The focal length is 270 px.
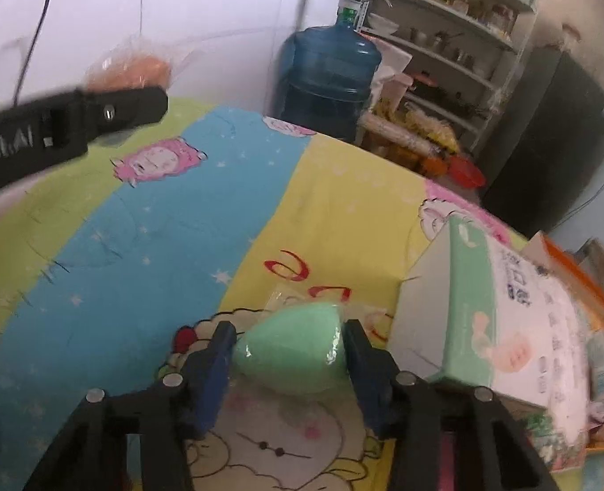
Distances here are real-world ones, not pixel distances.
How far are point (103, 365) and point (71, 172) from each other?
20.1cm

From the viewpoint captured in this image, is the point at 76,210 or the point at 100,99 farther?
the point at 76,210

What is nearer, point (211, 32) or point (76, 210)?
point (76, 210)

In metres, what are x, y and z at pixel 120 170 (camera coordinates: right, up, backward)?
(-0.161, 0.070, -0.197)

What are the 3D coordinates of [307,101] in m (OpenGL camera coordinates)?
(0.021, 0.451, -0.765)

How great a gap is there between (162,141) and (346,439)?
286 mm

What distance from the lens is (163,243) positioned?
0.519 ft

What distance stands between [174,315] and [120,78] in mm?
121

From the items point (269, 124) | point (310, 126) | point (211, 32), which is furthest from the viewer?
point (310, 126)

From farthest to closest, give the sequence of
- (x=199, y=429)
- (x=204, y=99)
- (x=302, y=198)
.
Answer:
(x=204, y=99) → (x=302, y=198) → (x=199, y=429)

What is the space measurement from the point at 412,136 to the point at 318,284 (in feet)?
2.65

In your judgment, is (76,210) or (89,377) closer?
(89,377)

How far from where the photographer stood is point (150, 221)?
0.17 metres

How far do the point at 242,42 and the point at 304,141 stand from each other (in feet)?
1.31

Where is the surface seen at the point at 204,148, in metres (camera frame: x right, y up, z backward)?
(-0.090, 0.092, -0.232)

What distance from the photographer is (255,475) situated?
8.8 cm

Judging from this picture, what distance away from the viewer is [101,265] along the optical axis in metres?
0.14

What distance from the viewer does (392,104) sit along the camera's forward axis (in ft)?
3.63

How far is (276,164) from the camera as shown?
233mm

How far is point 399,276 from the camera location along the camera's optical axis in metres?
0.18

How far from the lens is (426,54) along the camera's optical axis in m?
1.42

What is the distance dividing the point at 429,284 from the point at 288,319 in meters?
0.07

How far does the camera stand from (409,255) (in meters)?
0.19
